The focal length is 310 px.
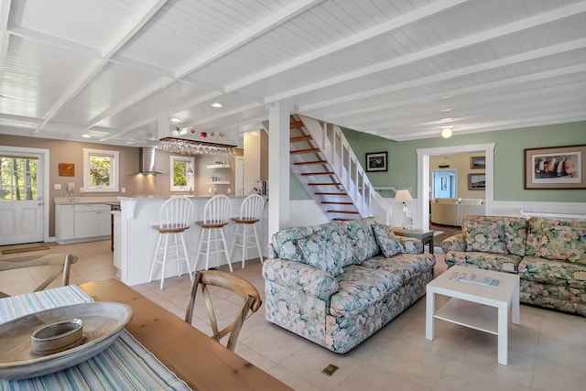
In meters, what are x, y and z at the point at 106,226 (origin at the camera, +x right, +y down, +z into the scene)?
(-4.26, 0.71, 7.09)

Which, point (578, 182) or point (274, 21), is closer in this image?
point (274, 21)

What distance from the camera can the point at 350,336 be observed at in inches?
90.2

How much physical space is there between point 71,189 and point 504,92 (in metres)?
8.32

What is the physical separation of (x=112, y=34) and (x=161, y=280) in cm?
270

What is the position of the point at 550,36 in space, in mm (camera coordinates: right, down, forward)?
(2015, -1246, 2426)

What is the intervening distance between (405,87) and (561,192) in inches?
167

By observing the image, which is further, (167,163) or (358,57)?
(167,163)

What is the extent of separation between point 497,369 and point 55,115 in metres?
6.42

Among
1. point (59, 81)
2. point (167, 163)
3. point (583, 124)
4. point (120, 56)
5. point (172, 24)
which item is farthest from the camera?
point (167, 163)

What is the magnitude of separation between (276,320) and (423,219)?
5279 millimetres

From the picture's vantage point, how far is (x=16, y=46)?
2727mm

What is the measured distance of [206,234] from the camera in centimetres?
464

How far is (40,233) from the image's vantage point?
6781 millimetres

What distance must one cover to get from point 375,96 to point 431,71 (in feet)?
2.91

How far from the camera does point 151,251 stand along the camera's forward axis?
13.4ft

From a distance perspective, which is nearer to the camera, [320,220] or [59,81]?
[59,81]

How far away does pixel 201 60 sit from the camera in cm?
287

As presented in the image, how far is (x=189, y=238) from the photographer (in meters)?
4.46

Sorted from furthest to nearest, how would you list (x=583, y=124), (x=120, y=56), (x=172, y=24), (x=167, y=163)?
(x=167, y=163), (x=583, y=124), (x=120, y=56), (x=172, y=24)

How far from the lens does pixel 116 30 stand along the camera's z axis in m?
2.41

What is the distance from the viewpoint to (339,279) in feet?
8.91

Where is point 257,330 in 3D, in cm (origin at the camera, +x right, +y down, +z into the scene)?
(-31, 117, 271)
